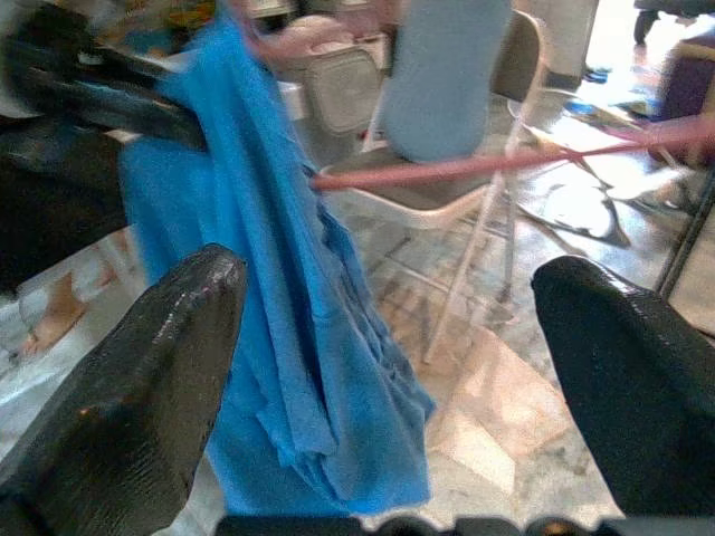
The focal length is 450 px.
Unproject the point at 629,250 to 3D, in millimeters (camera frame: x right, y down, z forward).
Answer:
(848, -44, 1409)

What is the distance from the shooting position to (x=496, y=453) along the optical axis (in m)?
0.913

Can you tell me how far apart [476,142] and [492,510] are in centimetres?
74.8

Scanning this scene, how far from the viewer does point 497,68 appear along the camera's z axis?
3.203ft

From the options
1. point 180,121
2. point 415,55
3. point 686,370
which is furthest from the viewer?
point 415,55

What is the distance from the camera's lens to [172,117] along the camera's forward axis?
211 mm

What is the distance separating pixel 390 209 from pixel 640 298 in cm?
87.5

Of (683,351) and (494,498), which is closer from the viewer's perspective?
(683,351)

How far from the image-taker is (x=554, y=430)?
37.07 inches

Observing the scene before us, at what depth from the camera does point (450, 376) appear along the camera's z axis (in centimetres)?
106.3

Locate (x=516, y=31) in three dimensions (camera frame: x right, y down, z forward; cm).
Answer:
(33.5, -49.0, 94.9)

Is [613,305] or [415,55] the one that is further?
[415,55]

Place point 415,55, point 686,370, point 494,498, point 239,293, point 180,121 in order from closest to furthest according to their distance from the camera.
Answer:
point 686,370 < point 239,293 < point 180,121 < point 494,498 < point 415,55

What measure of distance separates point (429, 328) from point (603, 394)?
3.721 feet

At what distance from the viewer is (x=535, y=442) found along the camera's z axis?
36.35 inches

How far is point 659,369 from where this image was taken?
0.065 meters

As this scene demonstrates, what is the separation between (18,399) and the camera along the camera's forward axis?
1.080 m

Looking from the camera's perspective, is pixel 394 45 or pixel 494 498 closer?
pixel 494 498

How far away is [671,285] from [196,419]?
50.63 inches

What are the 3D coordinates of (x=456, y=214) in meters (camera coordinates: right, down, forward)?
(0.212, -0.106, 0.973)

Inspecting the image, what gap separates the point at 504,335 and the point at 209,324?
1.160 m

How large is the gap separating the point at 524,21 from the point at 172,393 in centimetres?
108.8

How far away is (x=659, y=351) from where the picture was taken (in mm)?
66
